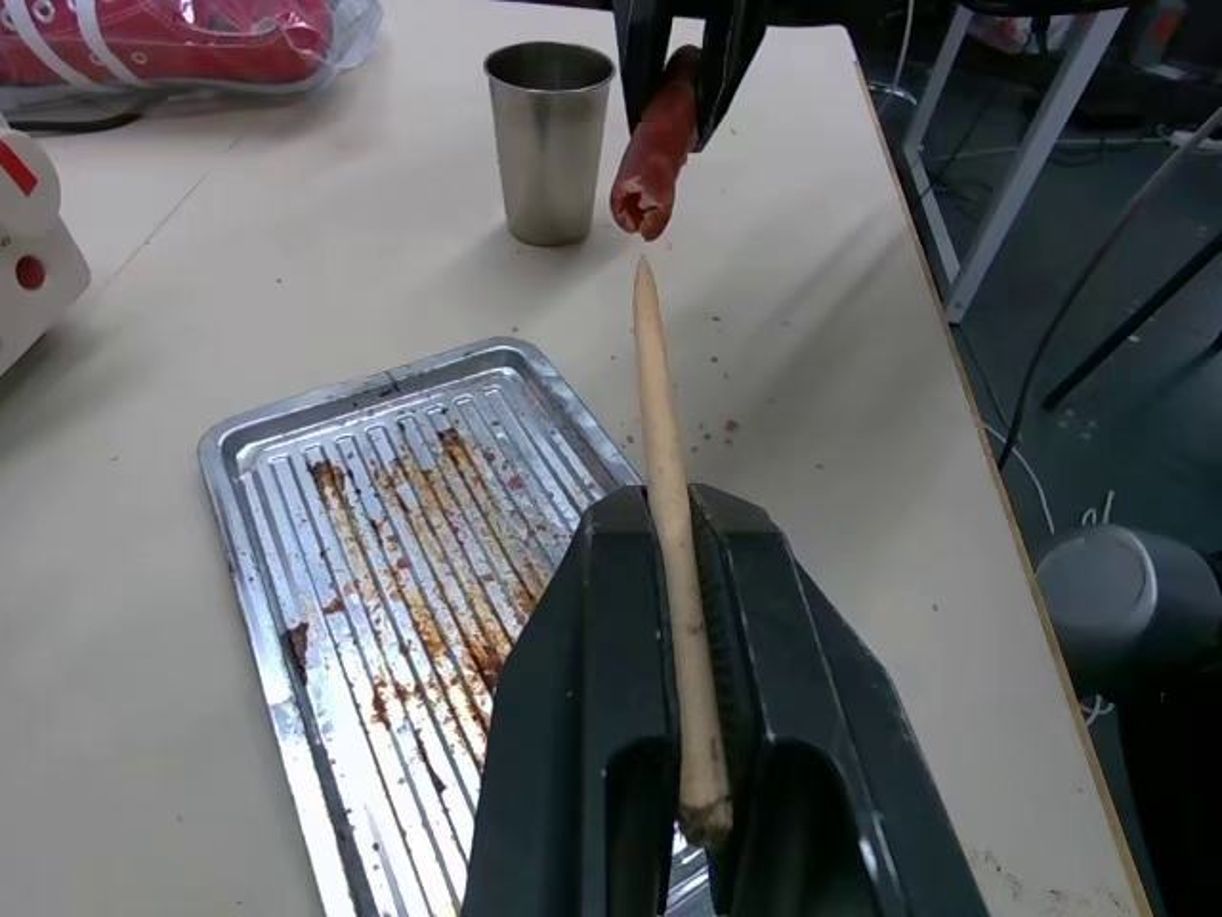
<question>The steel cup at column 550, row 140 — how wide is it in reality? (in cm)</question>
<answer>5.1 centimeters</answer>
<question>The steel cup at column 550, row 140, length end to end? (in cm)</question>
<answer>9.9 centimeters</answer>
